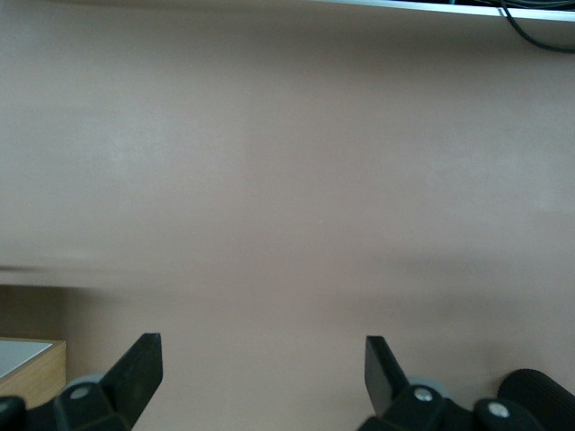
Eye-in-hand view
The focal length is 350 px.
Along the camera's viewing axis, the surface at 430,336 is 21.8 inches out.
The distance from the camera to the surface at 472,34 is 20.4 inches.
By my estimate, the surface at 173,398 is 22.0 inches from the camera.
The surface at 0,285 sits 21.5 inches from the camera.
The estimated depth of the surface at 514,146 from the camera is 20.9 inches.
Looking through the camera, the surface at 349,268 is about 21.4 inches away.
The surface at 140,393 lies at roughly 5.1 inches from the camera.
The distance separating the surface at 173,398 and the surface at 0,285 is roughly 12.9 inches.
